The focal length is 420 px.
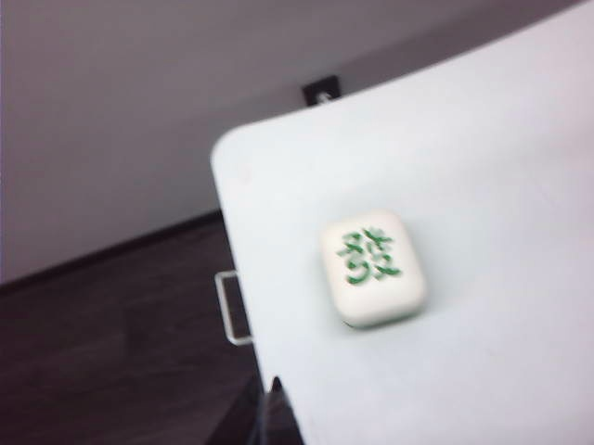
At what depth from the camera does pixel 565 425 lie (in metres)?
0.348

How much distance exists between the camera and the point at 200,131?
3.343 feet

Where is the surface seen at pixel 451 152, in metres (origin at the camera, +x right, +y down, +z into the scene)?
(0.171, -0.083, 0.492)

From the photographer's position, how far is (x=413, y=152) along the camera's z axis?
0.503m

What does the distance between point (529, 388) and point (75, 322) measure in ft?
4.325

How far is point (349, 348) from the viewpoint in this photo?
1.367 feet

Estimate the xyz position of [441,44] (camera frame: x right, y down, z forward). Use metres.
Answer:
(0.317, -0.416, 0.985)

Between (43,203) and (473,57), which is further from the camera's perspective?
(43,203)

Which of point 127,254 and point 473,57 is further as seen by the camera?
point 127,254

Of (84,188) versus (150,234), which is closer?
(84,188)

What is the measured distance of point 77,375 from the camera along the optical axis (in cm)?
122.9

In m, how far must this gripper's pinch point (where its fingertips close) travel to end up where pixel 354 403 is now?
0.329

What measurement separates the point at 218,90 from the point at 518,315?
76.3 cm

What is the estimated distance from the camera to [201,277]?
4.202ft

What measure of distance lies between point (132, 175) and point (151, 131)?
0.559ft

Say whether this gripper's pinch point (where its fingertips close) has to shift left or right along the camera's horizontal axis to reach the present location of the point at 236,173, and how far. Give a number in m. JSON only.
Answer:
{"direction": "left", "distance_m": 0.081}

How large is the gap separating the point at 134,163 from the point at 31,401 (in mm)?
782

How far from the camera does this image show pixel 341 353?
1.363 feet

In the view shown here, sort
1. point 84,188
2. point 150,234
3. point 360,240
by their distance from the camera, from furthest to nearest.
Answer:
1. point 150,234
2. point 84,188
3. point 360,240

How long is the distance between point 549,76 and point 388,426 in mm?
441

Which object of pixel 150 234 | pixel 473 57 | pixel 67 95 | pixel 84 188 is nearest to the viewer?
pixel 473 57

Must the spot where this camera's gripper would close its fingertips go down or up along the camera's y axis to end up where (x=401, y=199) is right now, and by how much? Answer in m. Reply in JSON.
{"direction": "up", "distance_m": 0.065}

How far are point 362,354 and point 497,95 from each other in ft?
1.150

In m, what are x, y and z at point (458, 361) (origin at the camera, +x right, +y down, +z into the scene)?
(0.142, 0.127, 0.389)

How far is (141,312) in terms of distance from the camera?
1.272 meters

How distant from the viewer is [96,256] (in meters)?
1.366

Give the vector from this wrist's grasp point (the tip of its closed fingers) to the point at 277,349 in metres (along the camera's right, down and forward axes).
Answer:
(-0.018, 0.092, 0.337)
